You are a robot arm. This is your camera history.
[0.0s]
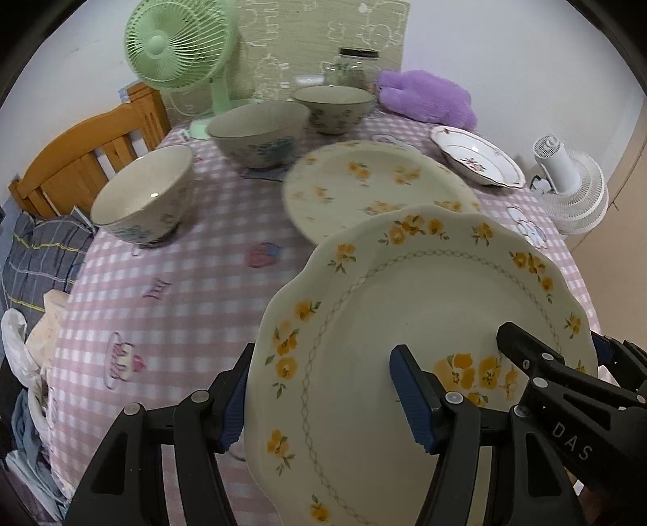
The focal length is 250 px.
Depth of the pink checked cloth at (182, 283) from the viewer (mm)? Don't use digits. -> two hundred one millimetres
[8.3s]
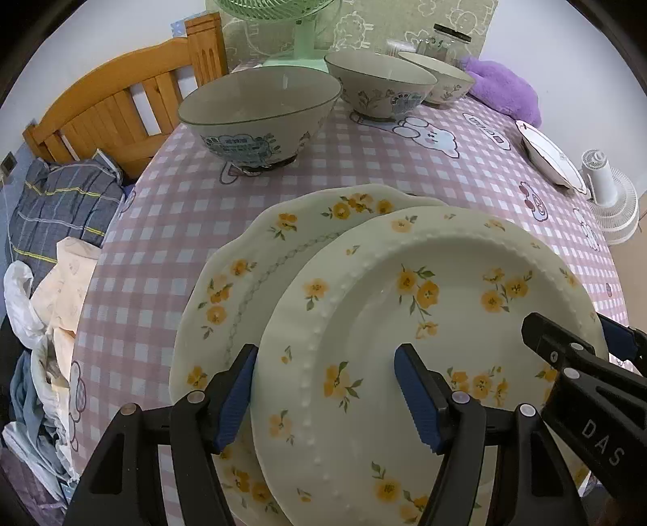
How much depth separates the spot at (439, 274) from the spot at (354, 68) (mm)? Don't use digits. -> eighty-four millimetres
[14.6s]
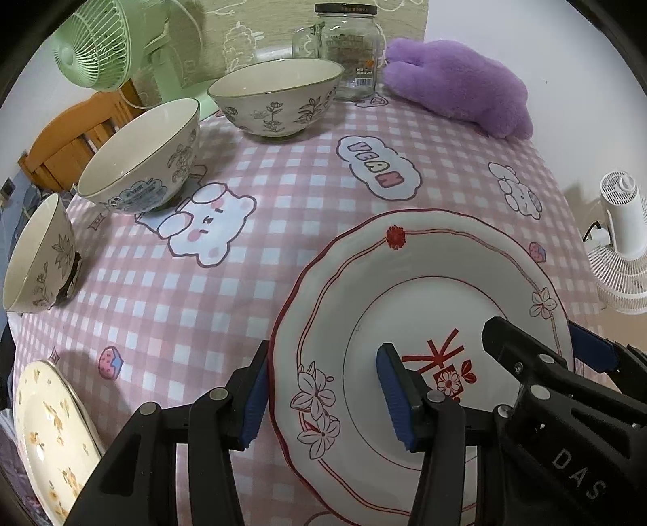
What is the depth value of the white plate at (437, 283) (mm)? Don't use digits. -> one hundred forty millimetres
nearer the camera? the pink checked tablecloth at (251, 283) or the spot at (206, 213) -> the pink checked tablecloth at (251, 283)
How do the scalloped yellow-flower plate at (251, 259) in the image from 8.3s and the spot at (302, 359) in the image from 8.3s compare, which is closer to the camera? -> the spot at (302, 359) in the image from 8.3s
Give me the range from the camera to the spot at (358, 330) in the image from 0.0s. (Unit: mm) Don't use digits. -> one hundred twenty-five millimetres
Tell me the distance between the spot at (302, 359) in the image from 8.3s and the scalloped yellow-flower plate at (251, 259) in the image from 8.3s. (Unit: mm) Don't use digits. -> sixty millimetres
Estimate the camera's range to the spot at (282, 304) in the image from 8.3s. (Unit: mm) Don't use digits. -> one hundred fifteen millimetres
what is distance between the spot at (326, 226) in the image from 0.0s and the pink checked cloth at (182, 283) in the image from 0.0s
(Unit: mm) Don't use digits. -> one hundred forty millimetres
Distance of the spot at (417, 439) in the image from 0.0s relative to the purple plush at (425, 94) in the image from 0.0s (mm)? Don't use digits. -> five hundred forty-four millimetres
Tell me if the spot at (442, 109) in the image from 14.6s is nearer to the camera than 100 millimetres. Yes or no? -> no
